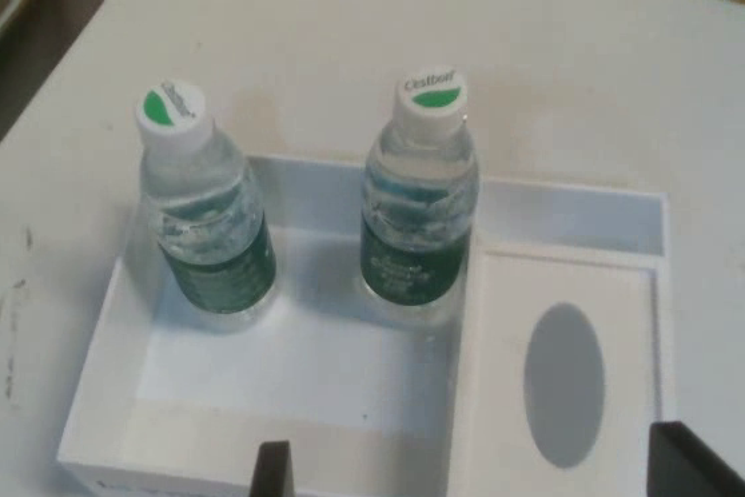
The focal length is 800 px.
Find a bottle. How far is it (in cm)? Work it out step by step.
Location: (200, 199)
Endpoints: (152, 230), (254, 178)
Size in pixels = sqrt((254 - 152)^2 + (230 - 178)^2) = 114 px
Physical size: about 5.8 cm
Depth = focal length * physical size / size in pixels = 800 * 5.8 / 114 = 40.7 cm
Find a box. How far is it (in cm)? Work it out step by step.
Location: (497, 444)
Endpoints: (103, 307), (672, 390)
Size in pixels = sqrt((672 - 103)^2 + (390 - 307)^2) = 575 px
Physical size: about 30.1 cm
Depth = focal length * physical size / size in pixels = 800 * 30.1 / 575 = 41.9 cm
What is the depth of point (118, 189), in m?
0.573
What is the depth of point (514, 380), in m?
0.419
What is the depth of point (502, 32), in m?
0.625
